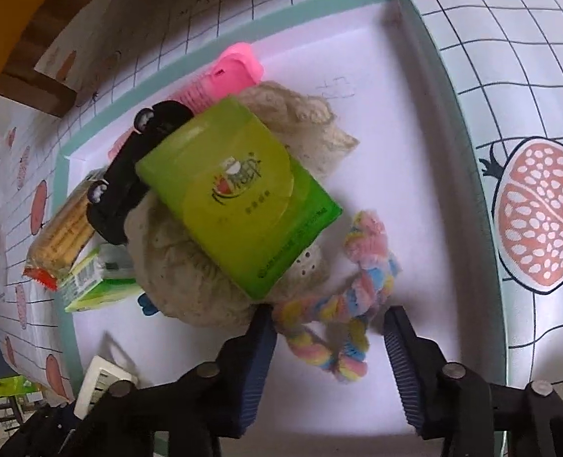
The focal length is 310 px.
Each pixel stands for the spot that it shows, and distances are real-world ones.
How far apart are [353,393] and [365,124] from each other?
128 millimetres

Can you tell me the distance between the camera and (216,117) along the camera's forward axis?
105 millimetres

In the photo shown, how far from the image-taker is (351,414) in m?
0.124

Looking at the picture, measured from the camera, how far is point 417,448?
0.354ft

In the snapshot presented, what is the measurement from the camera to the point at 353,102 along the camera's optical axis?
0.138 m

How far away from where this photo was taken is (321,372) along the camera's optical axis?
0.132 m

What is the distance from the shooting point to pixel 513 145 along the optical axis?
0.335 feet

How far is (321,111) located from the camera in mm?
129

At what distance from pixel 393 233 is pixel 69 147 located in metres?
0.270

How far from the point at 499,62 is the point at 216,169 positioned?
14.4 cm

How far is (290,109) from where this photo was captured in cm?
13.0

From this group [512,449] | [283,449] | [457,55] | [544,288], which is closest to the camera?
[512,449]

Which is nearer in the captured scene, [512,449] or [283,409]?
[512,449]

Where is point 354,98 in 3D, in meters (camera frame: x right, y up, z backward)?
(0.035, 0.064, -0.138)

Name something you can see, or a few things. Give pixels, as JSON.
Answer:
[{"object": "rope toy", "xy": [347, 319]}]

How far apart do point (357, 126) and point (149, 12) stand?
0.279 meters

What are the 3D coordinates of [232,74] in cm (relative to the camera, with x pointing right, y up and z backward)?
(-2.7, 7.7, -13.8)

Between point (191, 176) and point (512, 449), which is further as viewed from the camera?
point (191, 176)
